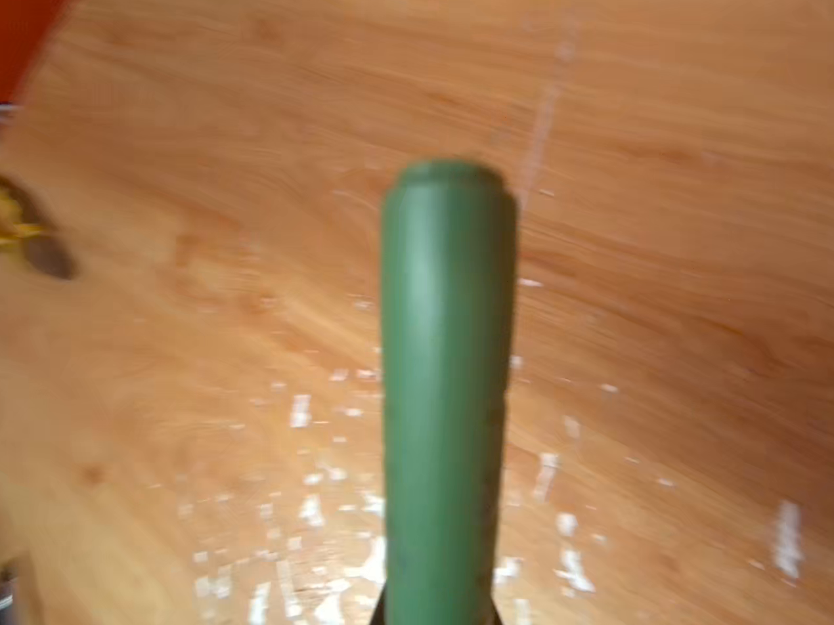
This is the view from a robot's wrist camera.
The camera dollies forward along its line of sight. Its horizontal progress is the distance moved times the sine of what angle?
27°
